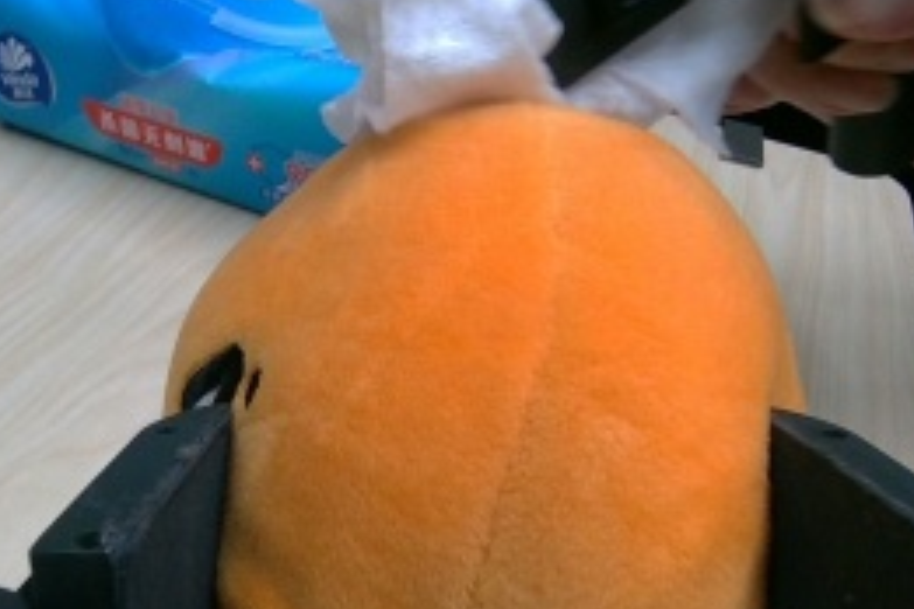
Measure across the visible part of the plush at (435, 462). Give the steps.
Actual span ~ 6.0 cm
Opposite edges: (236, 462), (765, 462)
Span in pixels = 765 - 236 = 529 px
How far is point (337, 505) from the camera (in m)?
0.077
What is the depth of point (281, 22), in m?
0.276
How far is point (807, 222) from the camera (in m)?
0.343
